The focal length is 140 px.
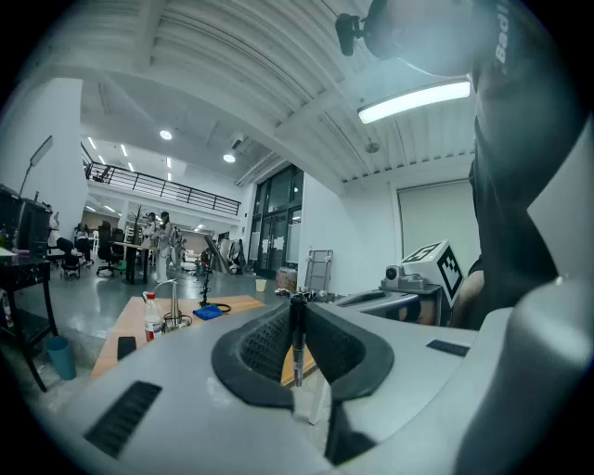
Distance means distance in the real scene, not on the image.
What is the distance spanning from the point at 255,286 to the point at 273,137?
3382mm

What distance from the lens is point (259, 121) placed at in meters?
1.408

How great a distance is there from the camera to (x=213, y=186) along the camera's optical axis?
519.6cm

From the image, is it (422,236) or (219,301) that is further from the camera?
(422,236)

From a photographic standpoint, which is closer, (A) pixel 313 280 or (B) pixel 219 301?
(B) pixel 219 301

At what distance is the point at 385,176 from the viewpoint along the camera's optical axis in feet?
7.832

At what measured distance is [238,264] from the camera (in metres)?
5.164

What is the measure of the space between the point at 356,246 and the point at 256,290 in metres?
2.510

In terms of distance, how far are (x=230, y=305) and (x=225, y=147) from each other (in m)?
5.318

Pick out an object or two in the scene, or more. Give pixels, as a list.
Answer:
- black marker [297,344]

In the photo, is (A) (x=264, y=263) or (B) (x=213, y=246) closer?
(B) (x=213, y=246)

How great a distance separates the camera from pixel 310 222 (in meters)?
3.539

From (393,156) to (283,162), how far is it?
11.852ft

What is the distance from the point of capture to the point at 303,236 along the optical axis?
11.860ft

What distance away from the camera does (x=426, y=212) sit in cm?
204.4

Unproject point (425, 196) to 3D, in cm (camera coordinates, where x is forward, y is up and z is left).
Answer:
(206.9, 76.5, -244.5)

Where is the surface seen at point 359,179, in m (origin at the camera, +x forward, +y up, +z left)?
(2.657, 1.182, -1.293)

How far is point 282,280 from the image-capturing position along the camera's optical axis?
11.896 feet
